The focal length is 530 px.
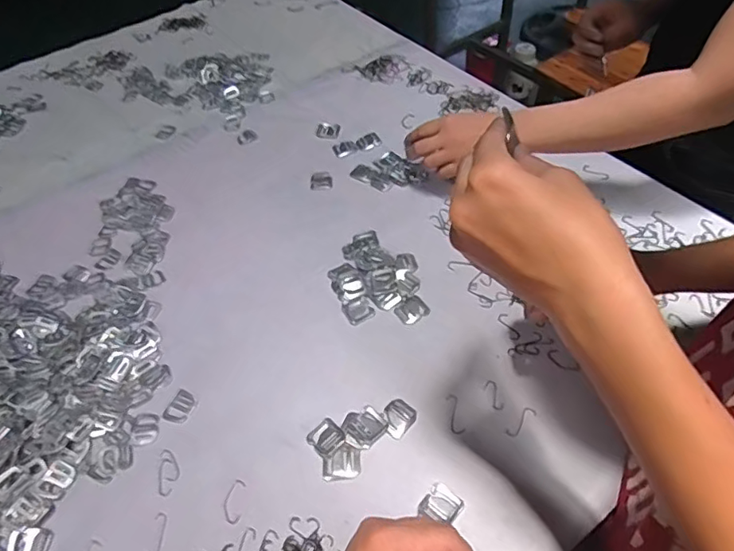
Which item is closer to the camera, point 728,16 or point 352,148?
point 728,16

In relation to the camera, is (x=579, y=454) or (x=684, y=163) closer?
(x=579, y=454)

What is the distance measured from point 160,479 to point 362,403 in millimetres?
203

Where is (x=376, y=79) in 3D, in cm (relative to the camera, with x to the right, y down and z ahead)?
(1.7, -33.9, 91.3)

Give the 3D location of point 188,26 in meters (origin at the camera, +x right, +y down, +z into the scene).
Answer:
(-0.368, -0.513, 1.090)

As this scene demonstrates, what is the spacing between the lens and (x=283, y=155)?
79.6 centimetres

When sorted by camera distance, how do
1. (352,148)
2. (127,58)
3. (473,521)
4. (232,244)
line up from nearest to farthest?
(473,521), (232,244), (352,148), (127,58)

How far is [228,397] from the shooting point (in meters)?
0.551

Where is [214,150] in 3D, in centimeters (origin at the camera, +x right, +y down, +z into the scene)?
(-23.4, -19.3, 81.2)

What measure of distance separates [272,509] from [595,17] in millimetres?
705

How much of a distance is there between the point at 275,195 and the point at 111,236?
0.225 meters

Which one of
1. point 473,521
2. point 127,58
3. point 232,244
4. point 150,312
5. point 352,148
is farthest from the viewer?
point 127,58

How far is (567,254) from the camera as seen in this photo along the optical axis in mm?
244

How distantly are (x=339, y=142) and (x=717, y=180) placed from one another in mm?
520

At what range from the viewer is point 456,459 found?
49.1cm

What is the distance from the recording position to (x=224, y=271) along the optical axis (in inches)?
25.80

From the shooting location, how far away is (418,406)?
0.526 m

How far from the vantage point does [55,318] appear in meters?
0.621

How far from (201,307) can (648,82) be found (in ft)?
1.795

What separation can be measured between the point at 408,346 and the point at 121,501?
0.313 meters

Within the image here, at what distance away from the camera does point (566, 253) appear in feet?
0.802

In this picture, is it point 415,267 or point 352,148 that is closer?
point 415,267

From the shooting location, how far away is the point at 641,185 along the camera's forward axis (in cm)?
70.8
